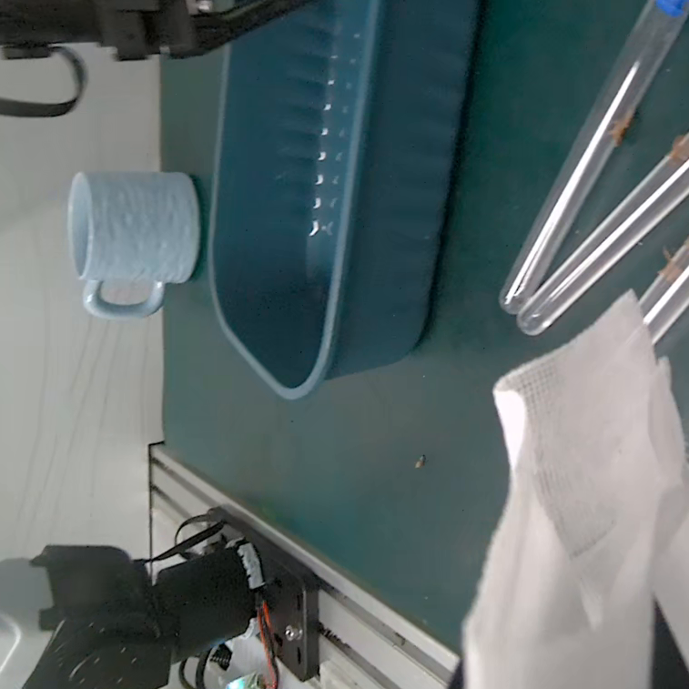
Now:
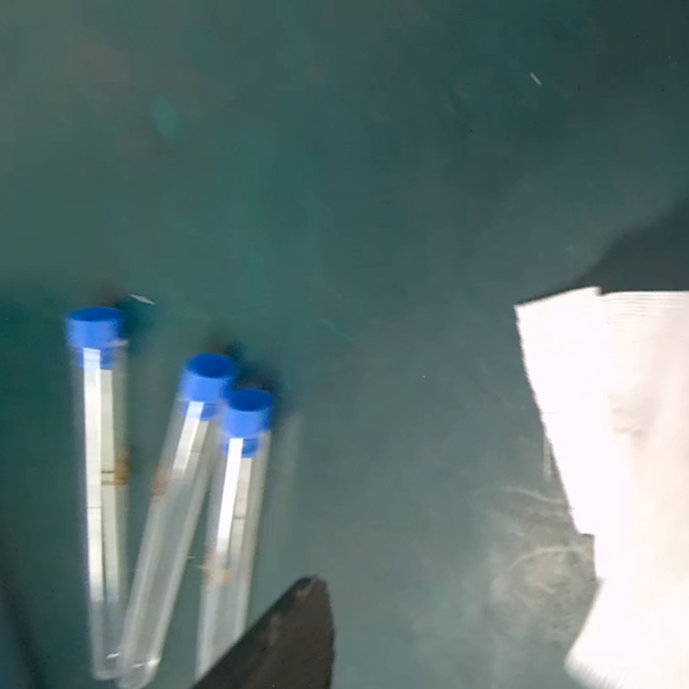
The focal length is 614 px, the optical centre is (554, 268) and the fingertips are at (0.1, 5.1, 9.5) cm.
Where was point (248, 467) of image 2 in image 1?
out of view
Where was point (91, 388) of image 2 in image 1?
[652, 29]
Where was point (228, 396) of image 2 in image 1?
out of view
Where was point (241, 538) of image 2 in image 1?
out of view
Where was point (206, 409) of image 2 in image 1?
out of view
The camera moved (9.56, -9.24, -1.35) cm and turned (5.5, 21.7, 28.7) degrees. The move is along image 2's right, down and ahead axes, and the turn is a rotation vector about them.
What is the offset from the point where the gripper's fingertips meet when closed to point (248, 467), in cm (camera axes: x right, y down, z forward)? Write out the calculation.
Same point in image 1: out of view, so can't triangulate
Depth ≈ 23.8 cm
Right of the camera ≈ -12.0 cm
Down from the camera ≈ 7.2 cm
From the fingertips = (right, down, depth) - fingertips = (-12.0, 7.2, 23.8) - (0.1, 5.1, 9.5) = (-12.1, 2.1, 14.3) cm
Between the fingers? no
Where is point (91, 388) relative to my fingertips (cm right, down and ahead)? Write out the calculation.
Same point in image 1: (652, 29)
Lens distortion: small, but non-square pixels can throw off triangulation
Depth ≈ 25.8 cm
Right of the camera ≈ -19.6 cm
Down from the camera ≈ 4.7 cm
From the fingertips = (right, down, depth) - fingertips = (-19.6, 4.7, 25.8) - (0.1, 5.1, 9.5) = (-19.7, -0.4, 16.3) cm
Between the fingers? no
